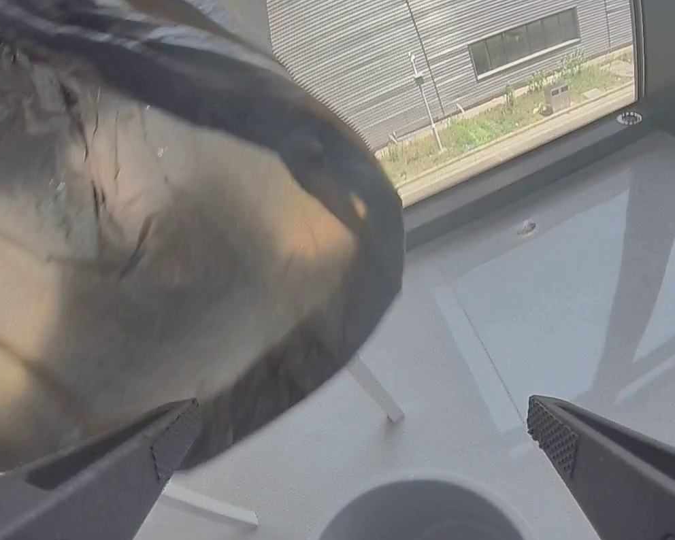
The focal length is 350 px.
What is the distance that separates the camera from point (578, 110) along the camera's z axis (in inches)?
29.10

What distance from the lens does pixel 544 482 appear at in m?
0.422

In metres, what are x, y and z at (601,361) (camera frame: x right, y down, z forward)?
(0.431, 0.163, 0.485)

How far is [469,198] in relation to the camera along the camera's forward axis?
796 millimetres

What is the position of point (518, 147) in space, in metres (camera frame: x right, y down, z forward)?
(0.468, -0.307, 0.797)

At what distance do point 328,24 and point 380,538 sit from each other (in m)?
0.845

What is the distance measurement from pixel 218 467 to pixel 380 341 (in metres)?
0.439

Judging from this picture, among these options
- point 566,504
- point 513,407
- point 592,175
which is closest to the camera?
point 566,504

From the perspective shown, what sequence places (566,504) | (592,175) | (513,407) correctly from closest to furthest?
(566,504) → (513,407) → (592,175)

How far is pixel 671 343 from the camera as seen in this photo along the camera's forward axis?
43.1 cm

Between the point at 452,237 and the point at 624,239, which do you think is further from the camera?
the point at 452,237

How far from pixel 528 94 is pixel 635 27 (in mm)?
384

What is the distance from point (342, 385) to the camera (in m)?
0.695

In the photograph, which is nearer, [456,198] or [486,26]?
[486,26]

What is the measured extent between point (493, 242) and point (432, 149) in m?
0.266

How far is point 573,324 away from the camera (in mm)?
551

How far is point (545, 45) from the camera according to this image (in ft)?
2.086

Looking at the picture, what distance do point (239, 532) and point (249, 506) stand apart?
0.171ft

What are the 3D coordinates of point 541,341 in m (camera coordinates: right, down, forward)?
(0.359, 0.133, 0.562)

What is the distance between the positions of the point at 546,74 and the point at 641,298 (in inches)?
22.19

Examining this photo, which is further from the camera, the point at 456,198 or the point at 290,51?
the point at 456,198

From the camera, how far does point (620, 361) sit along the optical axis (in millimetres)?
468

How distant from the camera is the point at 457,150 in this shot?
79.7 centimetres
